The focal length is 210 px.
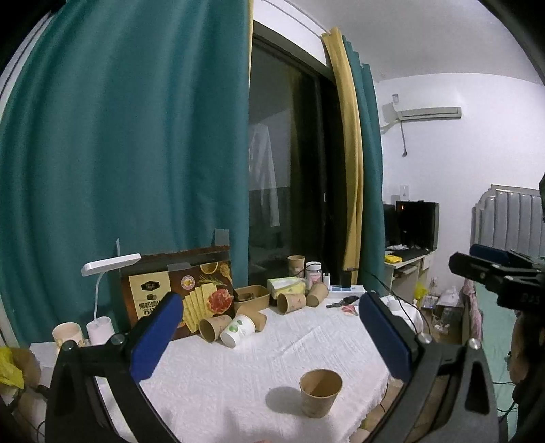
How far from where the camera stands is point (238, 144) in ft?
2.110

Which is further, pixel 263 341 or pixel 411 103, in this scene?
pixel 411 103

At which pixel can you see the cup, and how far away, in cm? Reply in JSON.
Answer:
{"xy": [320, 392], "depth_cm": 30.7}

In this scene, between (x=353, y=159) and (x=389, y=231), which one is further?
(x=389, y=231)

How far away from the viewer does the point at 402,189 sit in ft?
6.056

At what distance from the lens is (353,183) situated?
1.161 m

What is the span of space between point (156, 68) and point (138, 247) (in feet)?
1.937

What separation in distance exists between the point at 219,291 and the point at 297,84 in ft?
4.707

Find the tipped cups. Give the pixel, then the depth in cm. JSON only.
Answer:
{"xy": [227, 329], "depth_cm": 51.1}

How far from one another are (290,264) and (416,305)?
159.2 centimetres

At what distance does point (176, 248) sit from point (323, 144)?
115.9 cm

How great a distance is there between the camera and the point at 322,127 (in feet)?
4.270

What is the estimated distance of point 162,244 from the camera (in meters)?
0.600

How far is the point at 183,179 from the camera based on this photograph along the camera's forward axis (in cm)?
63.5

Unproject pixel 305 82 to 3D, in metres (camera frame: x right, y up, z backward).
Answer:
(0.267, 1.129, -1.277)

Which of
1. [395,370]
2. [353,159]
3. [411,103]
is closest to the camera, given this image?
[395,370]

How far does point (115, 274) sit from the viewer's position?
503mm

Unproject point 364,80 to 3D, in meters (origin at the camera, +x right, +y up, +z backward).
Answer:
(0.849, 1.365, -1.369)

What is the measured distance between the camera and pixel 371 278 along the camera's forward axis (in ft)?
3.972
